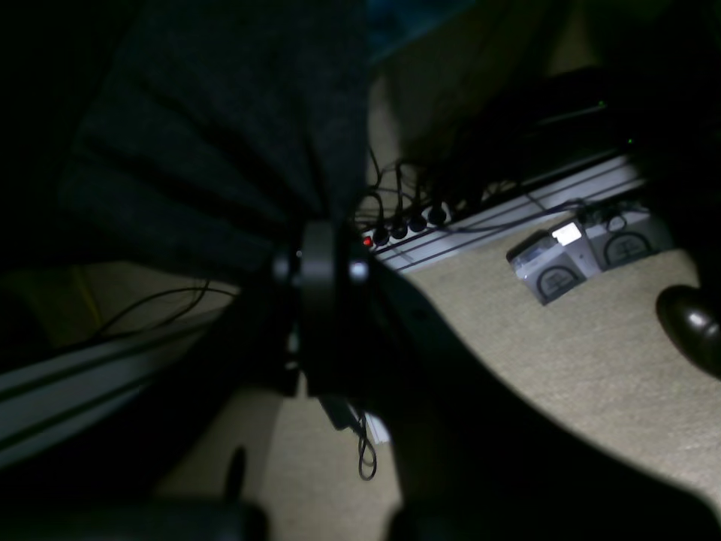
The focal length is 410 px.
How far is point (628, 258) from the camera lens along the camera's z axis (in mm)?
768

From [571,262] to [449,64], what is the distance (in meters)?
0.452

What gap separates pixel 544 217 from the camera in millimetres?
782

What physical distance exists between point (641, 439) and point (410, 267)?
54.7 cm

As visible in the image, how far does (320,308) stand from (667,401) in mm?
949

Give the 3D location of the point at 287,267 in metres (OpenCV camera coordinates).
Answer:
(-0.017, -0.001, 0.096)

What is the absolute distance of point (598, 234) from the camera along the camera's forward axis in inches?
30.28

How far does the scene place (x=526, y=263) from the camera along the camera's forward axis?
816mm

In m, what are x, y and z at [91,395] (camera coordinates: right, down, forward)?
(-0.211, 0.098, 0.307)

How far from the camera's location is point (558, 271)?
80.8 cm

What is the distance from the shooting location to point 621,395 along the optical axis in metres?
0.827

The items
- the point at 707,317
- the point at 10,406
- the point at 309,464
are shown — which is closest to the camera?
the point at 10,406

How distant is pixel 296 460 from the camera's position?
3.523 ft

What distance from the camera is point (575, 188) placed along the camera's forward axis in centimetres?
76.4

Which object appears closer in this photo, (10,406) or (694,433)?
(10,406)

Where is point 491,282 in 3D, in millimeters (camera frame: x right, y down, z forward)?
(269, 25, 874)

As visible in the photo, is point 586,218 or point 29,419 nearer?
point 29,419

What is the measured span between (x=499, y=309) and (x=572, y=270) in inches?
6.10

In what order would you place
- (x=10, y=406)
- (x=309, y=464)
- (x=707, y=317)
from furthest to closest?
(x=309, y=464), (x=707, y=317), (x=10, y=406)

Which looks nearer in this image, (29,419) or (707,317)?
(29,419)

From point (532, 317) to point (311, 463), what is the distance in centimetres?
65.6

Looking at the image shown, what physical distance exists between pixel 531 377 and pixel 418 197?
43.8 cm

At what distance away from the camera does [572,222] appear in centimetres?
78.8
